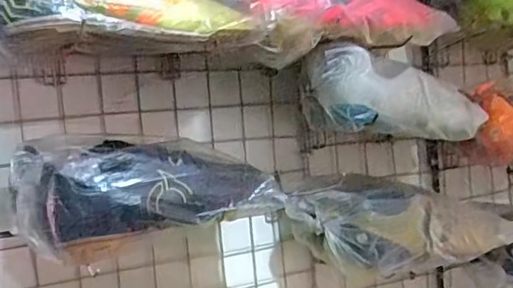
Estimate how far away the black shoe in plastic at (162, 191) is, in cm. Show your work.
Edge pixels: (11, 198), (284, 198)
True size: about 29.0 cm
Size in the image = 284 - 11 = 273 px
Focal length: about 530 px
Depth = focal length * true size / size in the image = 530 * 29.0 / 273 = 56.3 cm
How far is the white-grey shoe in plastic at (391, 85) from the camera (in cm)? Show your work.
Edge pixels: (300, 98), (487, 114)
True size: about 24.1 cm
Size in the image = sqrt((487 - 300)^2 + (114 - 98)^2) = 188 px
Depth = focal length * true size / size in the image = 530 * 24.1 / 188 = 67.9 cm
